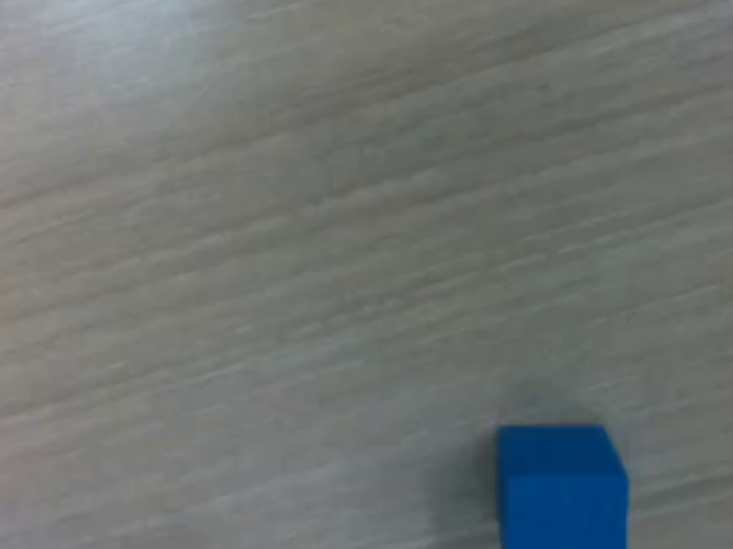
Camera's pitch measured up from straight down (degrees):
12
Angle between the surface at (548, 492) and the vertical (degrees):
85
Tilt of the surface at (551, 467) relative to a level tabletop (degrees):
87
